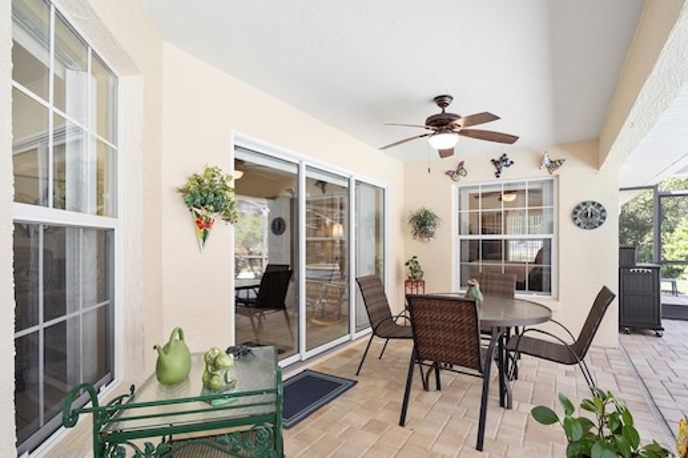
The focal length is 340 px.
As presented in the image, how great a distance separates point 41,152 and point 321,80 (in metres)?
2.03

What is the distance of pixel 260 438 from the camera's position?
134 cm

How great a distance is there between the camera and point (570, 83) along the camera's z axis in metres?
2.79

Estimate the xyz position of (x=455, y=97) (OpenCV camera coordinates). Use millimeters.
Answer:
(1048, -1205, 3118)

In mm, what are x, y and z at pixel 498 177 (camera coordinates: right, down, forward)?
(2280, -741, 4830)

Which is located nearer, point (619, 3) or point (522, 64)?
point (619, 3)

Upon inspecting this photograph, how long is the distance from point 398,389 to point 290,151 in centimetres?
246

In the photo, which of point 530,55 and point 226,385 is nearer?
point 226,385

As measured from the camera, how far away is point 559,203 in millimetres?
4357

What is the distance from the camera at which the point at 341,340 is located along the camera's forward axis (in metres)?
4.13

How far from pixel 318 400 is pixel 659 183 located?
762cm

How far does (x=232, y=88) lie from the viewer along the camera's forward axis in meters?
2.85

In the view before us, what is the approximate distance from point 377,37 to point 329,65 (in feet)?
1.65

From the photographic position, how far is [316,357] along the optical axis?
364 centimetres

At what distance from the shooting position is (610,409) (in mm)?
2602

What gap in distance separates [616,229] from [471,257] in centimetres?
188

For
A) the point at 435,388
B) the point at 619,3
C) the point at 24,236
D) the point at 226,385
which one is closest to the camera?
the point at 24,236

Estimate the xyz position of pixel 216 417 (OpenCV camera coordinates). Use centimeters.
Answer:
(-50, 75, 132)

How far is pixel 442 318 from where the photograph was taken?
226 centimetres

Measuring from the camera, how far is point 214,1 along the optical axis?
6.60ft

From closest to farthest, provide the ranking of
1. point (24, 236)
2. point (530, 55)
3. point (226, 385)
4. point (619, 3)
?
point (24, 236) → point (226, 385) → point (619, 3) → point (530, 55)

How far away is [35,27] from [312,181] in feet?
8.48

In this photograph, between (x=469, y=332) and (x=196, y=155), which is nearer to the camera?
(x=469, y=332)
